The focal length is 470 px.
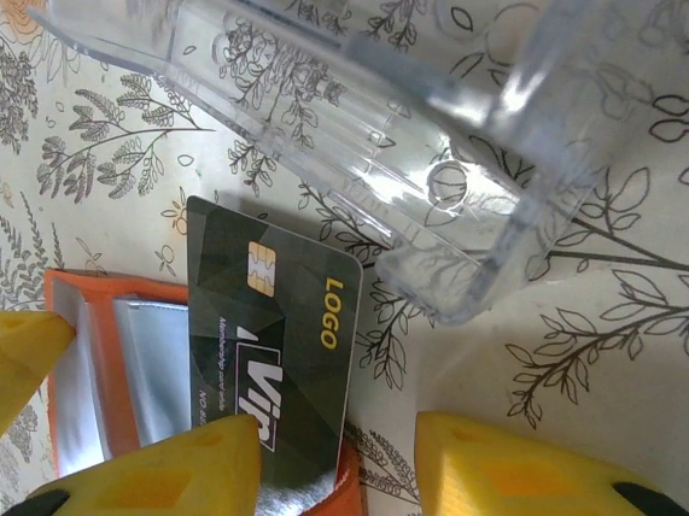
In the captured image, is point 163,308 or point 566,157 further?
point 163,308

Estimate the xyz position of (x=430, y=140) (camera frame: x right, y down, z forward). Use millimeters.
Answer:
(15, -21, 83)

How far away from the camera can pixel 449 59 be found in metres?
0.078

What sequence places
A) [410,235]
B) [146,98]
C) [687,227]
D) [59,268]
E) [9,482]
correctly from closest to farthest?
[687,227], [410,235], [146,98], [59,268], [9,482]

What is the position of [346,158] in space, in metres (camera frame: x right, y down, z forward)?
(0.000, -0.020, 0.094)

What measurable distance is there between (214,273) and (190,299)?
0.013 meters

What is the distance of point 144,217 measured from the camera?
0.142 meters

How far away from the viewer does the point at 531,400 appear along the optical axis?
0.082 metres

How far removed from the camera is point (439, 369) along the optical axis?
0.092 metres

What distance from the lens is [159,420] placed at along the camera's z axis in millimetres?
147

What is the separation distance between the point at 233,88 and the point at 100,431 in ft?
0.438

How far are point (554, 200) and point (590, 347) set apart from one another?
0.024 metres

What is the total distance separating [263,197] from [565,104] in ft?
0.217

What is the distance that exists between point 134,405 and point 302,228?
0.097 metres

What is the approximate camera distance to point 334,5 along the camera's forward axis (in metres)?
0.088

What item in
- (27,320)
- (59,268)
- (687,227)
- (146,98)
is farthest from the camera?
(59,268)

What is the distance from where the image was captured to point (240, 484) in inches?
3.02

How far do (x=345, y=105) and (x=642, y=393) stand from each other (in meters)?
0.070

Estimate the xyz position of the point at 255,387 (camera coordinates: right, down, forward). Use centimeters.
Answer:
(-2.2, 3.1, 11.3)

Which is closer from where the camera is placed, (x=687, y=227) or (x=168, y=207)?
(x=687, y=227)

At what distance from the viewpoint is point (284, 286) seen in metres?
0.101

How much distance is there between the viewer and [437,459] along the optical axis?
0.077 meters

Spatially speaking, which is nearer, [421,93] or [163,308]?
[421,93]
